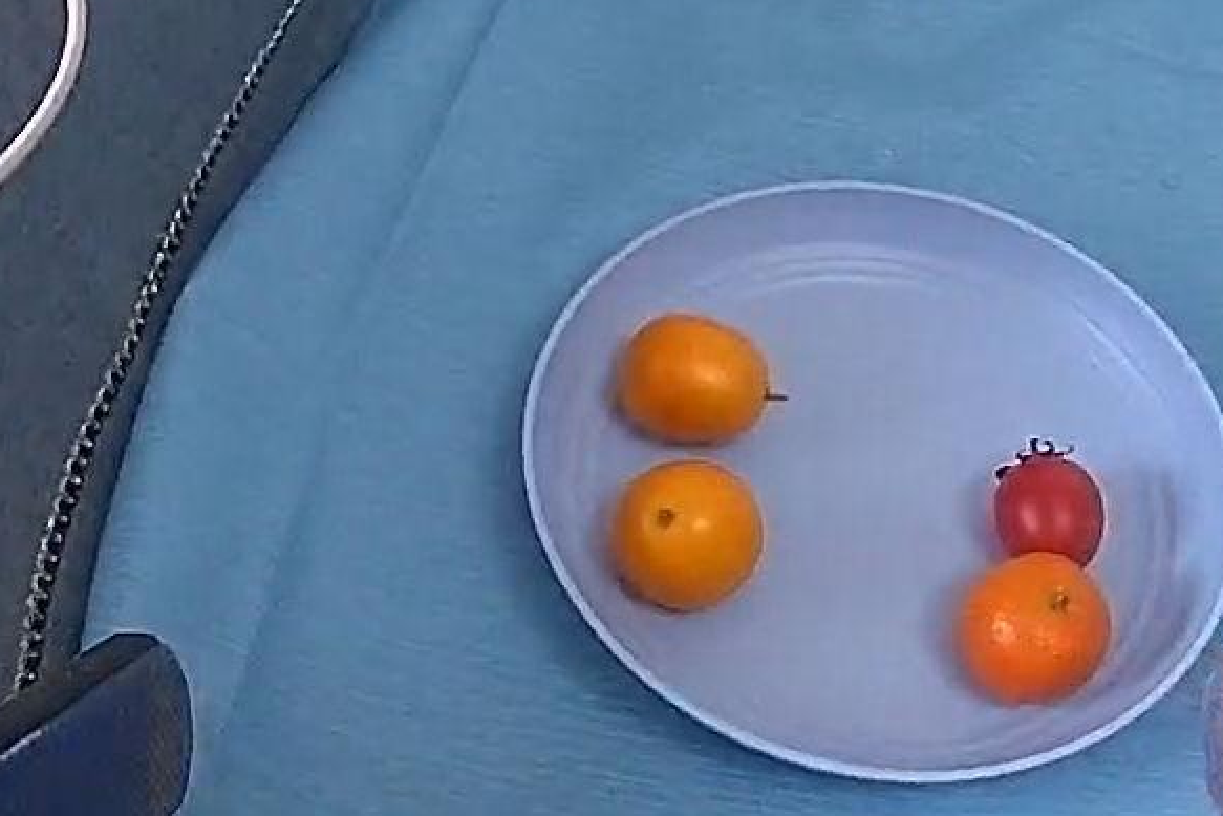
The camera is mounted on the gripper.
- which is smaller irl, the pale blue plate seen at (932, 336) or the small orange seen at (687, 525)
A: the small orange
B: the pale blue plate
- A
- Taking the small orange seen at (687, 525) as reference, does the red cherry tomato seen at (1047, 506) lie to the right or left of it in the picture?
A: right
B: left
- A
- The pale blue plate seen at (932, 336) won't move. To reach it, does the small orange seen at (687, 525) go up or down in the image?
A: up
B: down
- A
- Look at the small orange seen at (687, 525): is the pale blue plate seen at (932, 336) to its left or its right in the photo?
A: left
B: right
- B
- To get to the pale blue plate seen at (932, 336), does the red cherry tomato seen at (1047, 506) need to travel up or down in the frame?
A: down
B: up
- B
